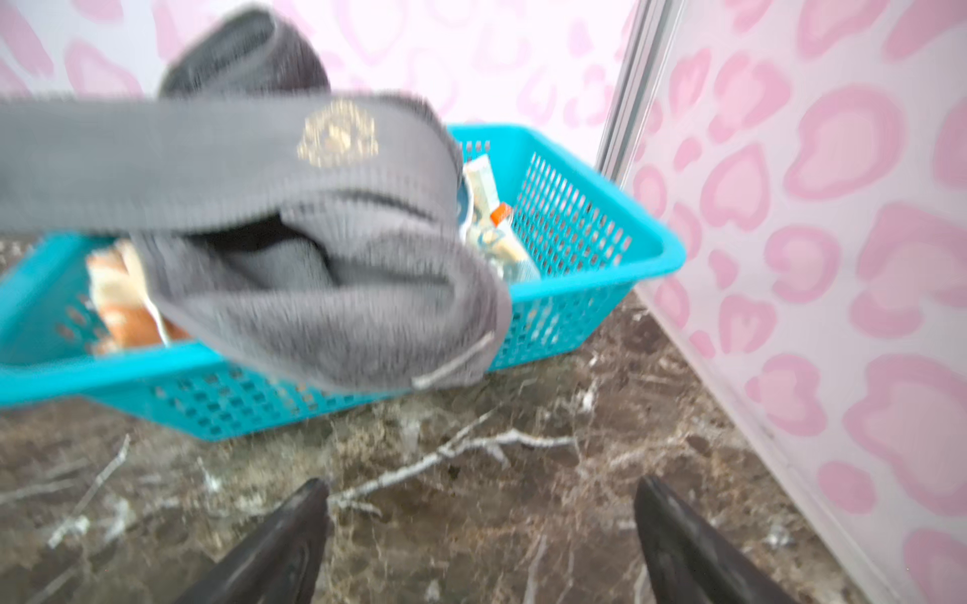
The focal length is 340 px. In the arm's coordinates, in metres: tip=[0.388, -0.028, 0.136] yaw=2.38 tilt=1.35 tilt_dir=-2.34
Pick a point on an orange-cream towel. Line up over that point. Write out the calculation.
Orange-cream towel: at (117, 292)
Spot straight below the gripper: (468, 603)
Offset right in the image ≈ -0.189 m
Offset up in the image ≈ 0.103 m
Image right, in the arm's axes = (cos(yaw), sin(yaw)) = (cos(2.38), sin(2.38)) = (-0.724, 0.690)
Image up, in the arm's axes = (-sin(yaw), cos(yaw)) = (-0.690, -0.724)
Move = offset right · image right + offset up · image up = -0.189 · (-0.724, 0.690) + 0.103 · (-0.690, -0.724) = (0.066, -0.205) m
New position = tip + move = (0.388, -0.028) + (0.066, -0.205) = (0.454, -0.233) m
Length of the move = √(0.066² + (-0.205)²) = 0.215 m
Lined up before the move (within 0.02 m)? 0.215 ≥ 0.02, so no
